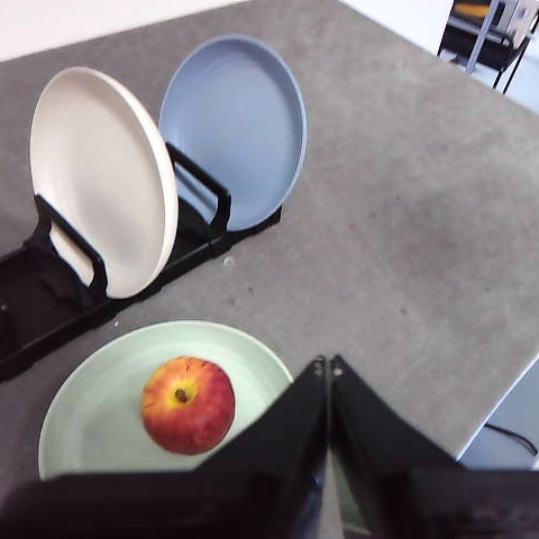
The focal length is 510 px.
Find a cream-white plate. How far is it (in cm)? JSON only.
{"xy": [101, 165], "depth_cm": 47.5}
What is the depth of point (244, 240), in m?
0.576
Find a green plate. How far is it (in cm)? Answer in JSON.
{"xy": [93, 431], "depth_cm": 41.8}
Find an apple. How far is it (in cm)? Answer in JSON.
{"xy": [189, 398], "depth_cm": 37.0}
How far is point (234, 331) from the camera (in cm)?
47.0
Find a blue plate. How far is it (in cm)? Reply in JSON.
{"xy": [234, 109], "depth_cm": 54.9}
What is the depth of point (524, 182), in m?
0.728
